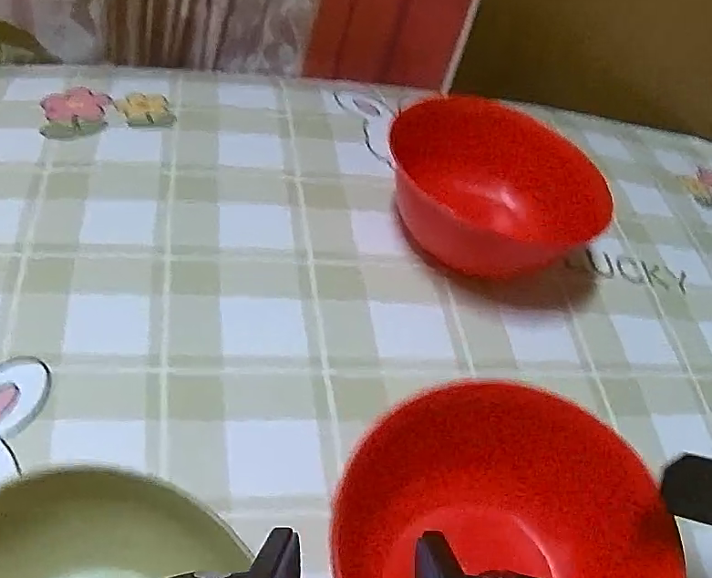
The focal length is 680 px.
- viewer distance to the point at x=153, y=125: 13.5 inches.
- the point at x=304, y=6 z-depth: 16.3 inches.
- the point at x=339, y=273 depth from viewpoint: 11.6 inches.
- farther from lens, the point at x=408, y=130 or the point at x=16, y=298: The point at x=408, y=130.
- farther item, the point at x=325, y=309 vs the point at x=611, y=58: The point at x=611, y=58.
